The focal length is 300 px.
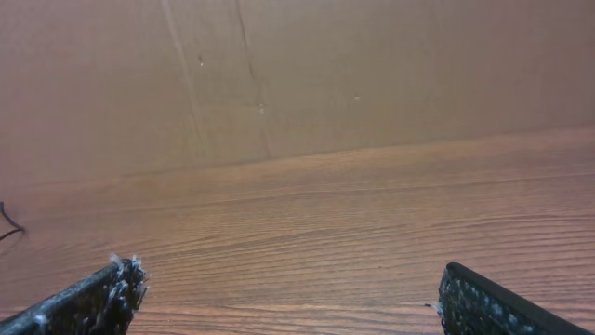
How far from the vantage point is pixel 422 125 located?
1.914 feet

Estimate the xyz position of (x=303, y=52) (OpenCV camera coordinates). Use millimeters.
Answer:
(16, -210, 558)

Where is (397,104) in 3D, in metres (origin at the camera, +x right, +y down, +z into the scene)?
(0.196, -0.117, 0.574)

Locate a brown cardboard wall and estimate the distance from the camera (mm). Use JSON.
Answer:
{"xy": [297, 75], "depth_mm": 578}

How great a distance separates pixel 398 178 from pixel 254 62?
1.118 ft

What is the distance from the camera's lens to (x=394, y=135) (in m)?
0.600

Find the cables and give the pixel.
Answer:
(20, 228)

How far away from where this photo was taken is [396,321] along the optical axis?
271 millimetres

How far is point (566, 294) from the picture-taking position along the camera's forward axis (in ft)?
0.868

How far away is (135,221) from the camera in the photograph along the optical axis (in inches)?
20.48

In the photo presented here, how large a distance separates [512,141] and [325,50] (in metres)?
0.371

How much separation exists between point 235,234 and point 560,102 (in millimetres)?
607

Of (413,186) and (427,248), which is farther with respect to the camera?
(413,186)

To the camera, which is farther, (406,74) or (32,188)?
(32,188)

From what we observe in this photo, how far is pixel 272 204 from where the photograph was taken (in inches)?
19.24

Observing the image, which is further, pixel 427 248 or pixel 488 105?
pixel 488 105

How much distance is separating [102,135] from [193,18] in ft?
1.166

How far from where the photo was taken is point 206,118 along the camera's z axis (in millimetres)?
640

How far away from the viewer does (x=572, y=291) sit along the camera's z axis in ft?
0.870
